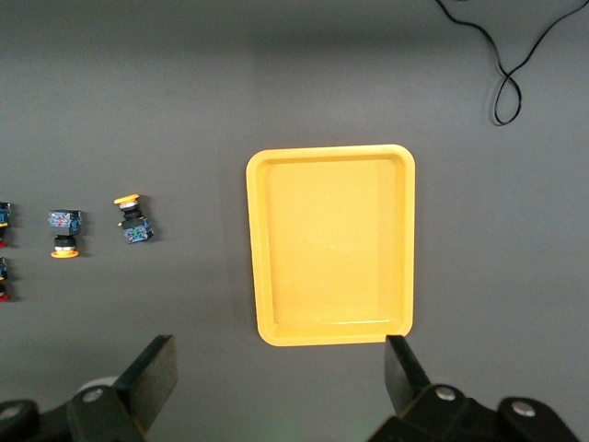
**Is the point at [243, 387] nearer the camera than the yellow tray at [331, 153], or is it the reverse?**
the yellow tray at [331, 153]

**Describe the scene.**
A shallow yellow tray with rounded corners sits empty on a plain grey surface. Several small blue and black objects with yellow or red ends are to the left, and a looped black cable is at the upper right. Two dark gripper fingers reach in from the bottom edge.

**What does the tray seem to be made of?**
It looks like it's made of plastic.

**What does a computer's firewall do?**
Filters network traffic

